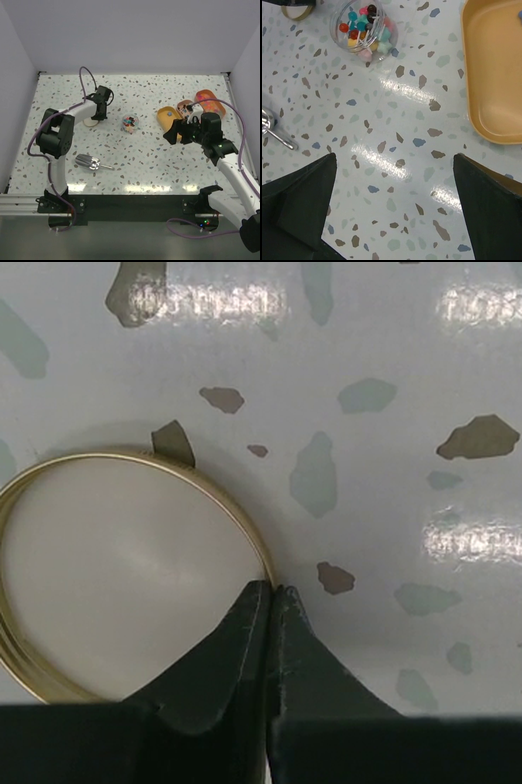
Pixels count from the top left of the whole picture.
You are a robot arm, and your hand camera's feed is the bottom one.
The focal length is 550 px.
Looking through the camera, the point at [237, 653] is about 9.6 cm away.
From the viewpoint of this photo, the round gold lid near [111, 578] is 16.1 cm away.
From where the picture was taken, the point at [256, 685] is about 8.3 cm away.
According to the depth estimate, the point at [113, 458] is 14.7 cm from the camera.
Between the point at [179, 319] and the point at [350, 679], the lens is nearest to the point at [350, 679].
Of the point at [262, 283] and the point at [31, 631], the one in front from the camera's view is the point at [262, 283].
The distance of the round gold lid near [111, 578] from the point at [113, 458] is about 3.6 cm.
